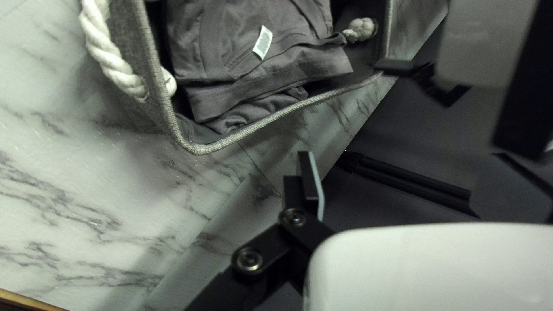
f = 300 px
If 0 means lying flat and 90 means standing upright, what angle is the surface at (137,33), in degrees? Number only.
65

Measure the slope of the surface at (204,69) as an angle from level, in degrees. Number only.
45

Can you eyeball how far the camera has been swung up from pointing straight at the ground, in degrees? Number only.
46

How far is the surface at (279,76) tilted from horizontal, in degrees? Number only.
11

